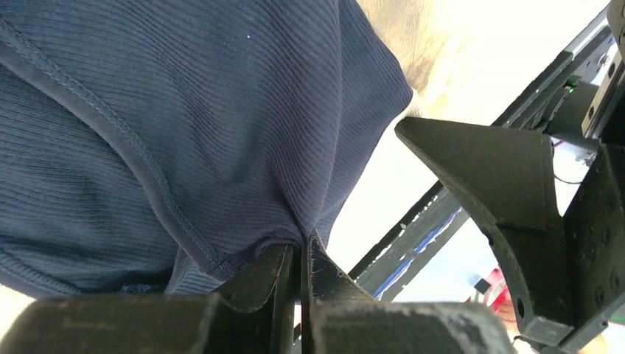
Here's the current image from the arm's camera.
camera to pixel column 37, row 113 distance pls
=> 8.6 cm
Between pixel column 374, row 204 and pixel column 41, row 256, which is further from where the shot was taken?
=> pixel column 374, row 204
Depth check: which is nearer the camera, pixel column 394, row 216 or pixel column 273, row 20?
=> pixel column 273, row 20
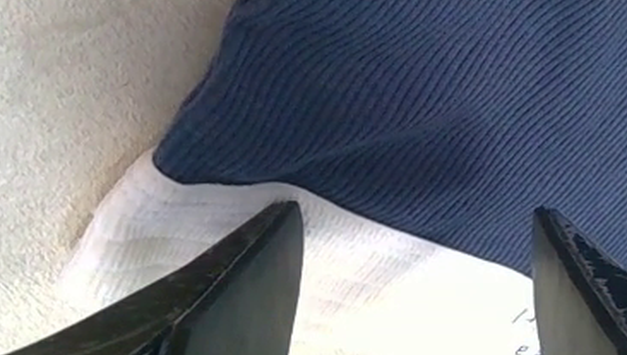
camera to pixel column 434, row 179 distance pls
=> 16.1 cm
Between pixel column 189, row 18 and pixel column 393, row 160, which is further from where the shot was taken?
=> pixel column 393, row 160
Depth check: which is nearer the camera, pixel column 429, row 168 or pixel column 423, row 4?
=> pixel column 423, row 4
